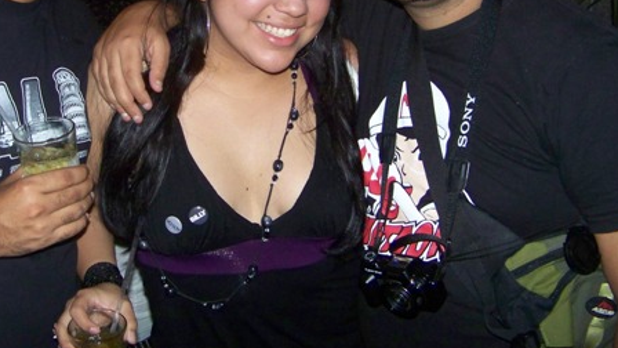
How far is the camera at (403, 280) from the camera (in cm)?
113.0
